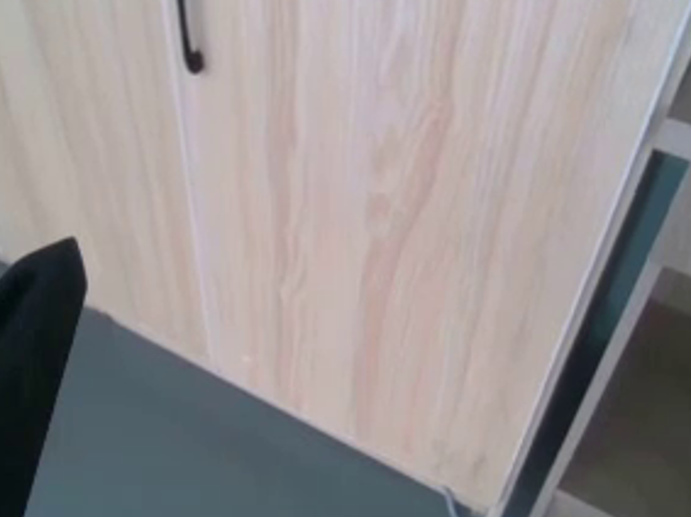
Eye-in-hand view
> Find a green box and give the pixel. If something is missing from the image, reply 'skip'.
skip
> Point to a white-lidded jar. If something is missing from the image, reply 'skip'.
skip
> Does this frame include the cupboard doors?
Yes.
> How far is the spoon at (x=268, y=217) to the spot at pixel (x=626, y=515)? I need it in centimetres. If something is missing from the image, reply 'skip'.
skip
